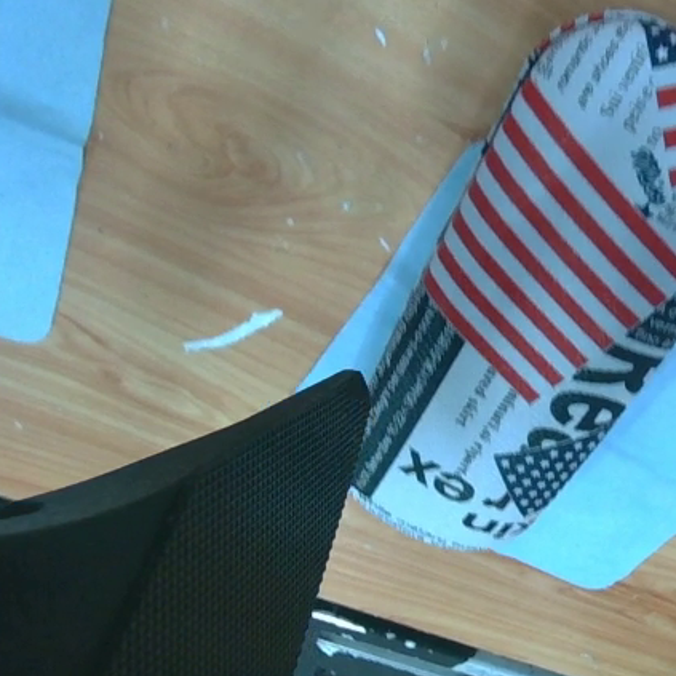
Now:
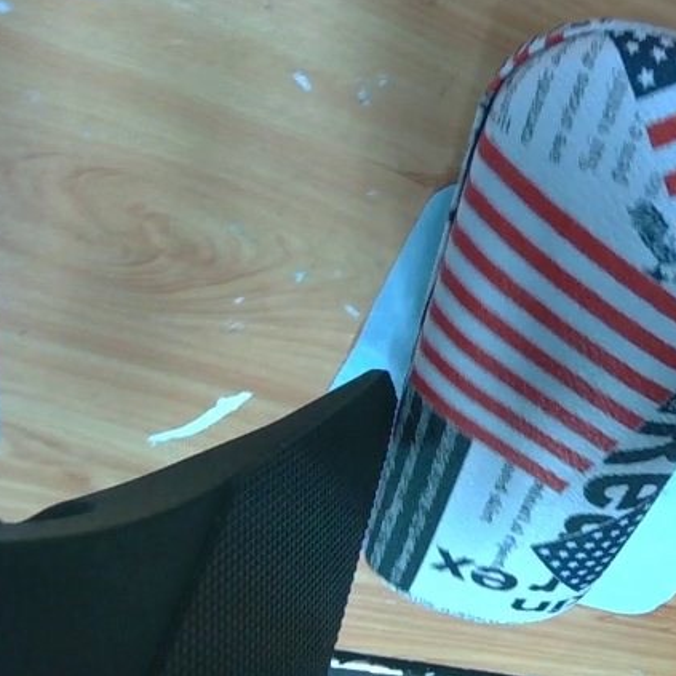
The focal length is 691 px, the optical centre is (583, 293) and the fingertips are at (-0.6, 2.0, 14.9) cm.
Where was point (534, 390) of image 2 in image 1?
[527, 299]
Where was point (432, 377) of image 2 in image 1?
[443, 278]
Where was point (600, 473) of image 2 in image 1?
[567, 389]
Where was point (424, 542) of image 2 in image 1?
[399, 442]
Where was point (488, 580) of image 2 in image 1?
[448, 489]
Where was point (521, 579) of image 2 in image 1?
[478, 491]
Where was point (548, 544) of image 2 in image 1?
[510, 455]
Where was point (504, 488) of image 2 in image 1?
[482, 393]
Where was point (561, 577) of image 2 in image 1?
[513, 495]
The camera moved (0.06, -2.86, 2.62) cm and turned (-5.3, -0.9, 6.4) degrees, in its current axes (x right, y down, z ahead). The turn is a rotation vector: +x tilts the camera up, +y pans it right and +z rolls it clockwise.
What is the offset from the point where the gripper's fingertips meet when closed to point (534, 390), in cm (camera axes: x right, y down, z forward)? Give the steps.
In image 1: (527, 299)
Lens distortion: small
Corrected for the turn = (527, 299) rotated by (5.3, 0.9, -6.4) degrees = (535, 241)
Shift in y = 241 - 390 = -149 px
Pixels from centre = 241 - 293 = -52 px
Depth = (focal length · move down - pixels from centre · move ahead) / shift = (691 · (-2.86) - (-52) · 2.62) / (-149) = (-1976.26 - (-136.24)) / (-149) = -1840.02 / (-149) = 12.3 cm
Right of the camera = (x - centre x) · depth / focal length = (534 - 583) · 12.3 / 691 = -0.9 cm
Down from the camera = (y - centre y) · depth / focal length = (390 - 293) · 12.3 / 691 = 1.7 cm
From the fingertips = (right, down, depth) - fingertips = (-0.9, 1.7, 12.3) - (-0.6, 2.0, 14.9) = (-0.3, -0.3, -2.6) cm
Would the fingertips close on that exact spot? no
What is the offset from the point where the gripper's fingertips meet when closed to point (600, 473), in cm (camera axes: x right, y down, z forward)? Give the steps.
In image 1: (567, 389)
Lens distortion: small
Corrected for the turn = (567, 389) rotated by (5.3, 0.9, -6.4) degrees = (585, 325)
Shift in y = 325 - 473 = -148 px
Pixels from centre = 325 - 293 = 32 px
Depth = (focal length · move down - pixels from centre · move ahead) / shift = (691 · (-2.86) - 32 · 2.62) / (-148) = (-1976.26 - 83.84) / (-148) = -2060.1 / (-148) = 13.9 cm
Right of the camera = (x - centre x) · depth / focal length = (600 - 583) · 13.9 / 691 = 0.3 cm
Down from the camera = (y - centre y) · depth / focal length = (473 - 293) · 13.9 / 691 = 3.6 cm
From the fingertips = (right, down, depth) - fingertips = (0.3, 3.6, 13.9) - (-0.6, 2.0, 14.9) = (0.9, 1.6, -1.0) cm
Would the fingertips close on that exact spot? yes
